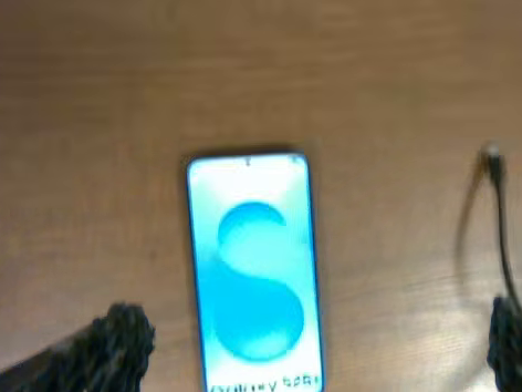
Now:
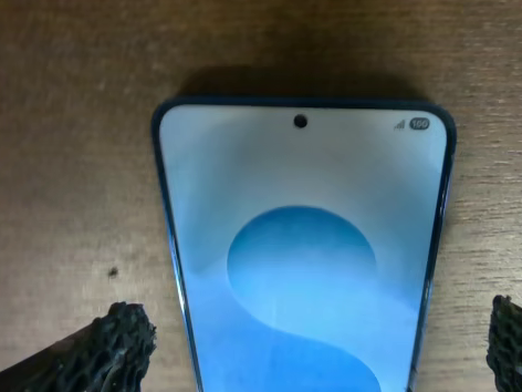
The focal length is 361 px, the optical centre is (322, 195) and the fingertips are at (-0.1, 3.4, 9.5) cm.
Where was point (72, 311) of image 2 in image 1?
[122, 287]
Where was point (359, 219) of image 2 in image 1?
[277, 204]
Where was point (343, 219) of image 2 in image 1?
[270, 205]
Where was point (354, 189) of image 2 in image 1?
[273, 190]
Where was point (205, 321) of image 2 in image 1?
[205, 276]
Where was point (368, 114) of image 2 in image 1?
[275, 157]
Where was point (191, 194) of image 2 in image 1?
[201, 200]
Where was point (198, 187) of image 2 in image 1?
[204, 197]
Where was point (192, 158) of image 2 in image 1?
[202, 184]
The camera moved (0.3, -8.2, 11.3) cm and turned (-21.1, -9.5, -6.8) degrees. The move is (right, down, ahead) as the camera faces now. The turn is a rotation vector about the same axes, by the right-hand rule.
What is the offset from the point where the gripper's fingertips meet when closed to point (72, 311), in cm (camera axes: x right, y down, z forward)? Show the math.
Match in image 1: (122, 287)
Lens distortion: small
Without the rotation = (122, 287) rotated by (21.1, 9.5, 6.8) degrees = (196, 131)
Disparity in y = 131 - 311 = -180 px
Pixels from centre = 131 - 195 = -64 px
Depth = (focal length × move down - pixels from centre × move ahead) / disparity = (361 × (-8.2) - (-64) × 11.3) / (-180) = (-2960.2 - (-723.2)) / (-180) = -2237 / (-180) = 12.4 cm
Right of the camera = (x - centre x) × depth / focal length = (72 - 322) × 12.4 / 361 = -8.6 cm
Down from the camera = (y - centre y) × depth / focal length = (311 - 195) × 12.4 / 361 = 4.0 cm
Offset = (right, down, depth) - fingertips = (-8.6, 4.0, 12.4) - (-0.1, 3.4, 9.5) = (-8.5, 0.6, 2.9) cm
If I closed now, would that point be between the fingertips? no
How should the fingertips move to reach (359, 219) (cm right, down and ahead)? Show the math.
Match in image 1: (277, 204)
Lens distortion: small
Without the rotation = (277, 204) rotated by (21.1, 9.5, 6.8) degrees = (344, 64)
Disparity in y = 64 - 219 = -155 px
Pixels from centre = 64 - 195 = -131 px
Depth = (focal length × move down - pixels from centre × move ahead) / disparity = (361 × (-8.2) - (-131) × 11.3) / (-155) = (-2960.2 - (-1480.3)) / (-155) = -1479.9 / (-155) = 9.5 cm
Right of the camera = (x - centre x) × depth / focal length = (359 - 322) × 9.5 / 361 = 1.0 cm
Down from the camera = (y - centre y) × depth / focal length = (219 - 195) × 9.5 / 361 = 0.6 cm
Offset = (right, down, depth) - fingertips = (1.0, 0.6, 9.5) - (-0.1, 3.4, 9.5) = (1.1, -2.8, 0.0) cm
If I closed now, would that point be between the fingertips? no
